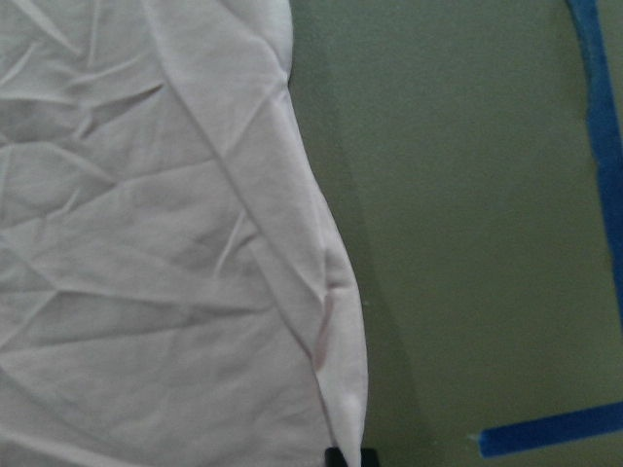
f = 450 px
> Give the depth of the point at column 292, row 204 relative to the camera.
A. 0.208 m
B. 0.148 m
B
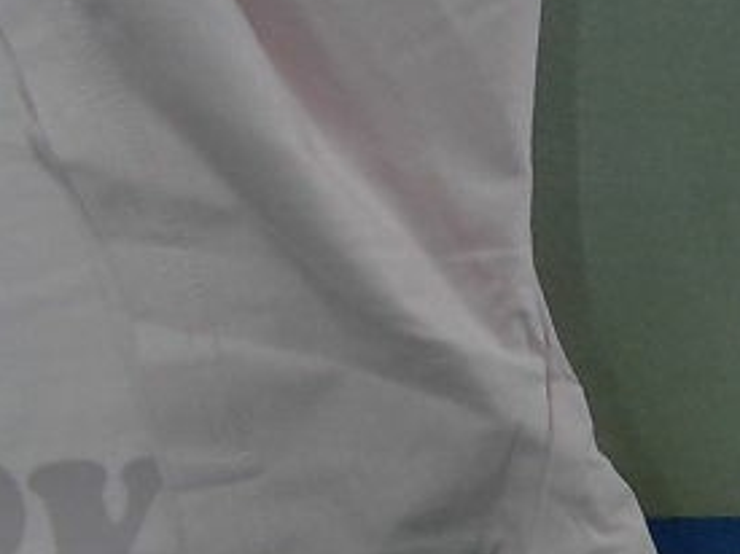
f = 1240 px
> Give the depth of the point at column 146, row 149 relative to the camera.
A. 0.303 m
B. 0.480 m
A
